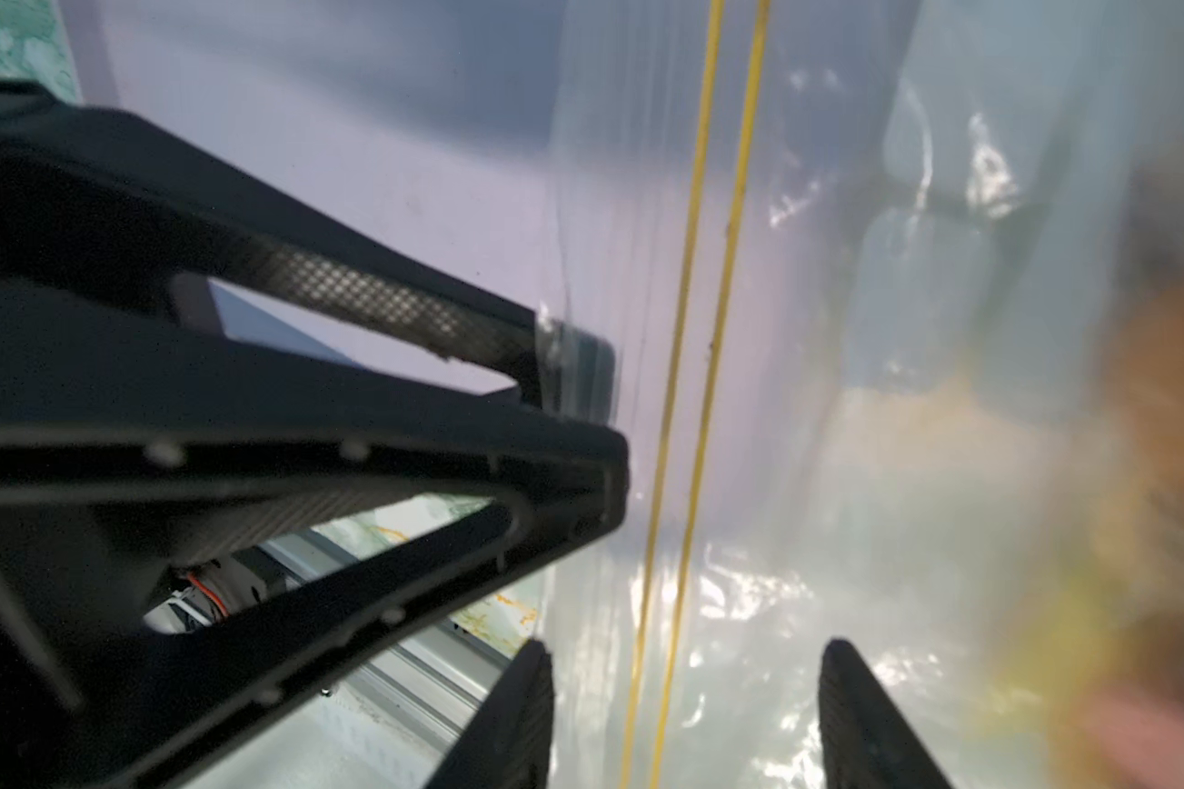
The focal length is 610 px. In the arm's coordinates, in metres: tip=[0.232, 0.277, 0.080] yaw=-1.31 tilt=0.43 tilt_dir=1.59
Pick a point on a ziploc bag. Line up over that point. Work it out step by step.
Ziploc bag: pixel (1031, 398)
Where the gripper would land: (781, 456)
Error right in the picture ≈ 0.048 m
Error up in the picture ≈ 0.026 m
Picture right, in the arm's axes = (cos(yaw), sin(yaw)) = (cos(-1.31), sin(-1.31)) = (0.258, -0.966)
Picture up, in the arm's axes = (-sin(yaw), cos(yaw)) = (0.966, 0.258)
Move = error right * picture right + error up * picture up = 0.048 * (0.258, -0.966) + 0.026 * (0.966, 0.258) = (0.037, -0.040) m
Target = tip + move = (0.232, 0.277) + (0.037, -0.040) = (0.269, 0.237) m
Distance to move = sqrt(0.037^2 + (-0.040)^2) = 0.054 m
Lined up already (within 0.02 m)? 0.054 >= 0.02, so no
